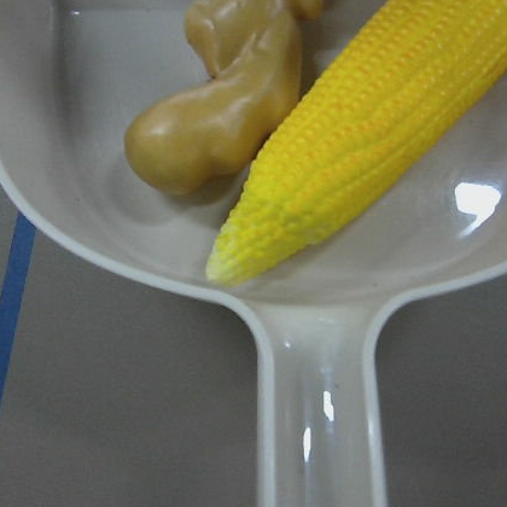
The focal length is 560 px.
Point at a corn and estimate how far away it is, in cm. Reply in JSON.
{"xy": [436, 47], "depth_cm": 21.0}
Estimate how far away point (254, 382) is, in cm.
25.3
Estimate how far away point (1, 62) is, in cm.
20.4
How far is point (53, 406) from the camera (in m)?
0.250
